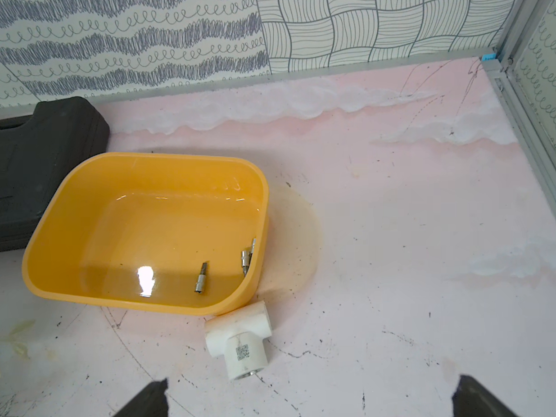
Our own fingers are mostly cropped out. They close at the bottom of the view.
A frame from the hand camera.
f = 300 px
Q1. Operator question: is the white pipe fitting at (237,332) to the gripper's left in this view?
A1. Yes

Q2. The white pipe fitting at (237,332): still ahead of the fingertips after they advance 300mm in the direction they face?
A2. No

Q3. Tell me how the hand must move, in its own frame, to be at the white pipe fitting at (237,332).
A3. 68mm to the left, 127mm down, 149mm forward

